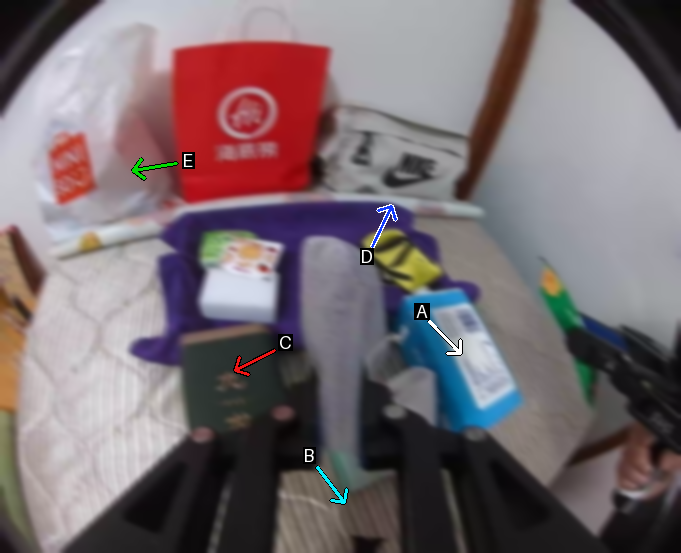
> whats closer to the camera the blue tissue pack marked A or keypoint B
keypoint B
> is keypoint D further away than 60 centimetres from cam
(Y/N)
N
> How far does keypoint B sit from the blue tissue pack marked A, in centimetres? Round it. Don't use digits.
eighteen centimetres
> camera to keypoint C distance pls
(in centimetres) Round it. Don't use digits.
eighteen centimetres
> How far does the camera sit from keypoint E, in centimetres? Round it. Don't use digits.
twenty-five centimetres
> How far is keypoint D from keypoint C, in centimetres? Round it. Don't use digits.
thirty-six centimetres
